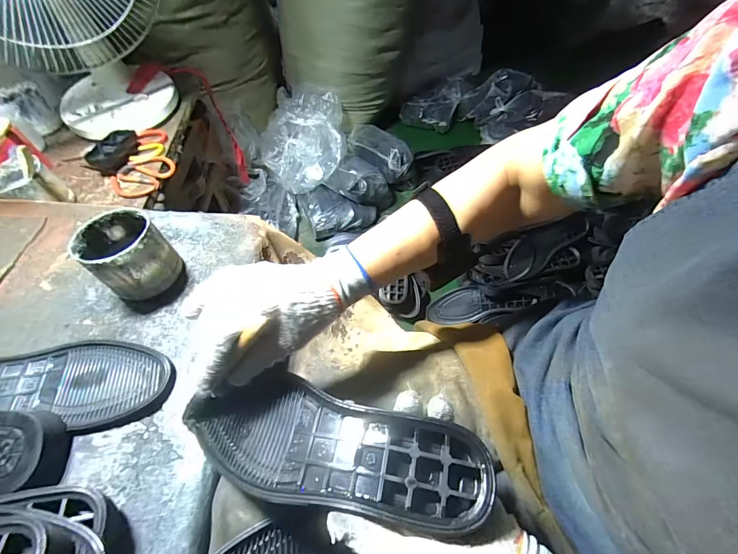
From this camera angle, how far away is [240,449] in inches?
12.50

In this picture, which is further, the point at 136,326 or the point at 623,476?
the point at 136,326

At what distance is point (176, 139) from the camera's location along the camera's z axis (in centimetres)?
76.9

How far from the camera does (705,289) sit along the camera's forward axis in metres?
0.167

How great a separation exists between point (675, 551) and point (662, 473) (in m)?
0.056

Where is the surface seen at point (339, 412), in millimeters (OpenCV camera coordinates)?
(-26, 117, 299)

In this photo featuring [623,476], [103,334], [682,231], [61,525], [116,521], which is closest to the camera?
[682,231]

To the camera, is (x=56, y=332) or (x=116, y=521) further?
(x=56, y=332)

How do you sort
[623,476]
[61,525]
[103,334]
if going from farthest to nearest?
[103,334] > [61,525] > [623,476]

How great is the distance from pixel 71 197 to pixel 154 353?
17.53 inches

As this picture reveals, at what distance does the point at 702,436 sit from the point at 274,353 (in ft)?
0.982

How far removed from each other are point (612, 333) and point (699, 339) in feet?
0.192

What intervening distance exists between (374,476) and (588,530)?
194 millimetres

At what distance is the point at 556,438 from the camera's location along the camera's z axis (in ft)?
1.022

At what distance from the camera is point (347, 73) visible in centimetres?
122.3

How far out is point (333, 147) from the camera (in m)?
1.195

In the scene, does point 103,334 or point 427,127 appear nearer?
point 103,334

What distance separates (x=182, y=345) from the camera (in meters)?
0.416

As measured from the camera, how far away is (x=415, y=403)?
288mm

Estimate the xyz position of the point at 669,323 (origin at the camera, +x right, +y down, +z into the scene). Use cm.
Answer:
(16.5, 2.5, 18.5)

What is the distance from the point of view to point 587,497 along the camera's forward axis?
11.08 inches

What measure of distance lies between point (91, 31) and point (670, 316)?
91.7 cm

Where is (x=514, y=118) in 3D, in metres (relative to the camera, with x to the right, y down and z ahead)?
(0.581, -0.632, 1.335)
